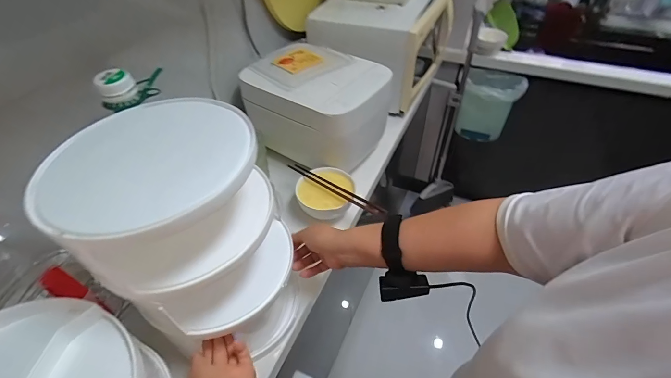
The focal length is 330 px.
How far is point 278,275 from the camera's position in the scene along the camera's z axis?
1.668 ft

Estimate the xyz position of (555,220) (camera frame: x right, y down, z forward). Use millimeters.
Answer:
(209, 30, 316)

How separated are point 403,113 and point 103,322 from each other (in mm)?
866

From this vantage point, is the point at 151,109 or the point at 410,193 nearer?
the point at 151,109

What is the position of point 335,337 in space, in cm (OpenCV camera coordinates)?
(0.1, 73.2, 164.5)

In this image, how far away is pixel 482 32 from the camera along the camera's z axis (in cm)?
123.5

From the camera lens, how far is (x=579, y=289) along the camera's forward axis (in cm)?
25.4

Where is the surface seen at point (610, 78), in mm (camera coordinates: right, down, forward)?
(982, -394, 1191)

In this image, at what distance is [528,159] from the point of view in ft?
5.618

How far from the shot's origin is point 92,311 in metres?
0.381

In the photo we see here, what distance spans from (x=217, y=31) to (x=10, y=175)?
18.07 inches

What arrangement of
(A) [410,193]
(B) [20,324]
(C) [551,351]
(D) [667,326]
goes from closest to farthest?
(D) [667,326] < (C) [551,351] < (B) [20,324] < (A) [410,193]

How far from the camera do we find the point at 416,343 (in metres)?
1.321

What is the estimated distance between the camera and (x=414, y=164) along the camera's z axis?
5.916 ft

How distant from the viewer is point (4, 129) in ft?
1.717

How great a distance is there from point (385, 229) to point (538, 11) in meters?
1.618

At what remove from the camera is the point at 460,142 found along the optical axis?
165.5cm

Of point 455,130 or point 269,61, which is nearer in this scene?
point 269,61

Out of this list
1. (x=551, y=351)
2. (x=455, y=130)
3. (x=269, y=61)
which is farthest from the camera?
(x=455, y=130)

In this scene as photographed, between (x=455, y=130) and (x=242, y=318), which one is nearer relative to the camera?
(x=242, y=318)

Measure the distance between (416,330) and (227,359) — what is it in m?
1.035

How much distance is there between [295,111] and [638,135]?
160.6 cm

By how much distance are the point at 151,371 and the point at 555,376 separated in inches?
17.48
